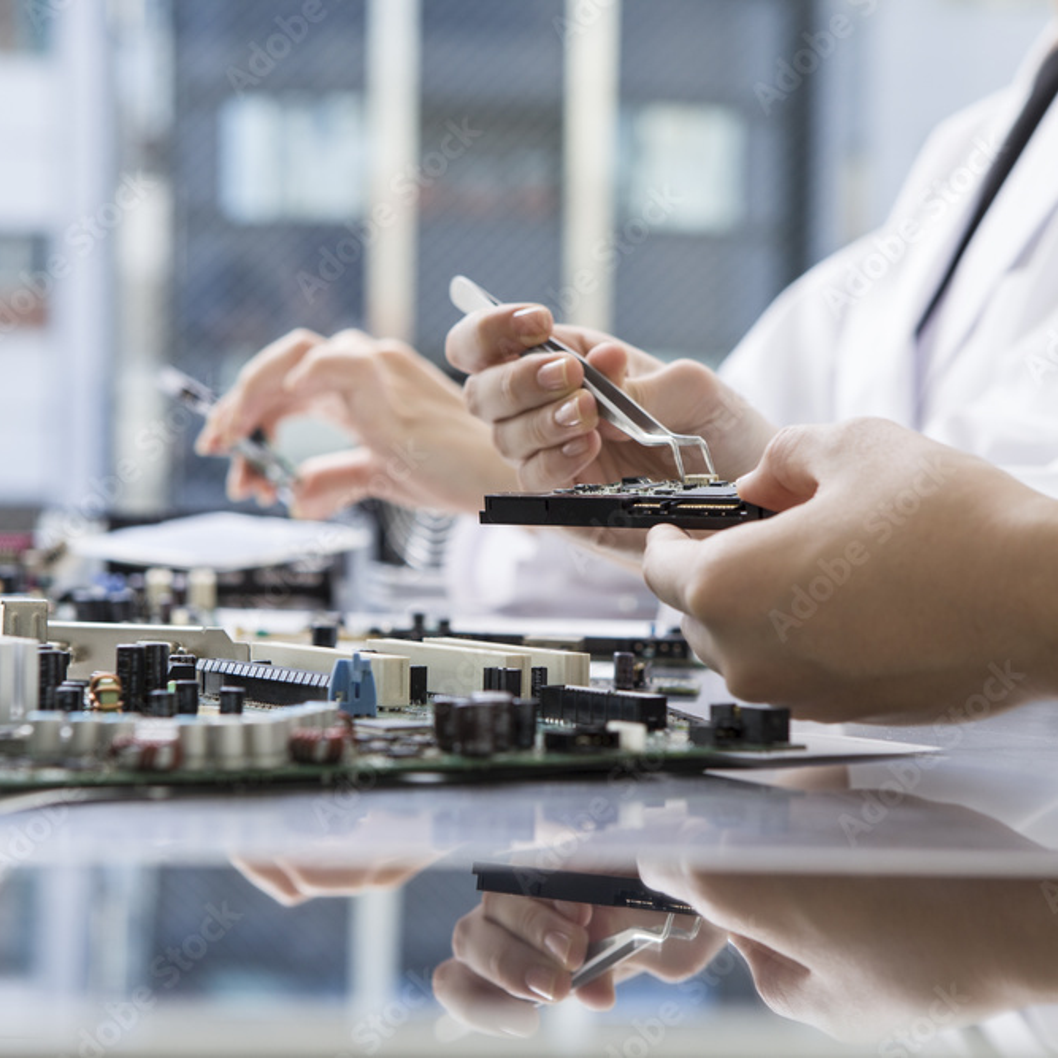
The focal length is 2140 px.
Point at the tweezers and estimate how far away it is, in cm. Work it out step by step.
Pixel: (597, 384)
Endpoints: (451, 283), (714, 476)
Apparent size = √((714 − 451)² + (476 − 283)²) = 326 px
Physical size ≈ 11.5 cm
Distance = focal length × physical size ÷ apparent size = 2140 × 11.5 ÷ 326 = 75.5 cm
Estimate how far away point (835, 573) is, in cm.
56.0
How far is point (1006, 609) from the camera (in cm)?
54.9
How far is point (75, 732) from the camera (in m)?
0.53
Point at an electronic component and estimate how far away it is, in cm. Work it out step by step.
Pixel: (627, 506)
Endpoints: (481, 513), (770, 513)
Apparent size = 770 − 481 = 289 px
Physical size ≈ 8.6 cm
Distance = focal length × physical size ÷ apparent size = 2140 × 8.6 ÷ 289 = 63.7 cm
